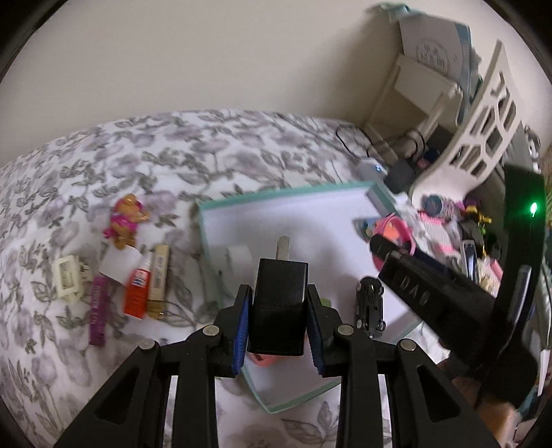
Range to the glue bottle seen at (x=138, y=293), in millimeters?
Roughly 177mm.

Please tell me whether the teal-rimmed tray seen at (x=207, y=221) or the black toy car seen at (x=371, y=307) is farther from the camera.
I think the teal-rimmed tray.

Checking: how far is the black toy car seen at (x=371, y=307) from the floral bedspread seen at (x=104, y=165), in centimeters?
Around 46.6cm, point to point.

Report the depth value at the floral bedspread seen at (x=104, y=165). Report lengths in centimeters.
27.1cm from the camera.

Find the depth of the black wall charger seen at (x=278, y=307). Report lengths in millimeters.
That's 102mm.

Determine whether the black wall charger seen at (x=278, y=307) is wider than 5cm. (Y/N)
N

